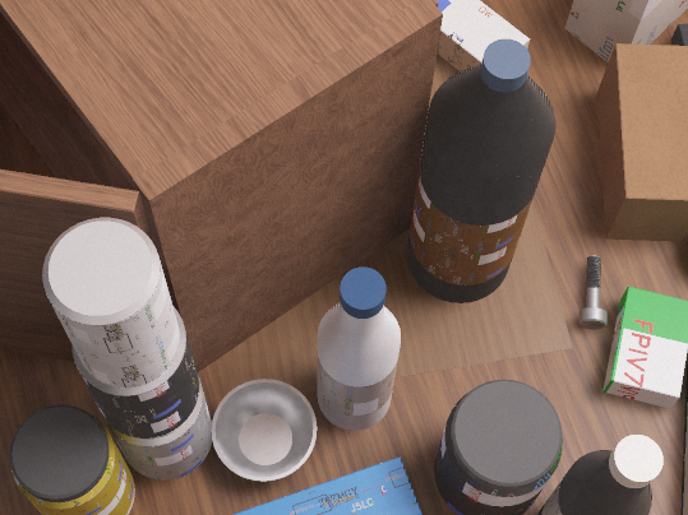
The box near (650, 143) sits 1061 millimetres from the camera.
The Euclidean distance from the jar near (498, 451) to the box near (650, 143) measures 307 millimetres.
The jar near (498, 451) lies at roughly 915 millimetres from the camera.
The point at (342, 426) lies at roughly 1038 millimetres from the camera.
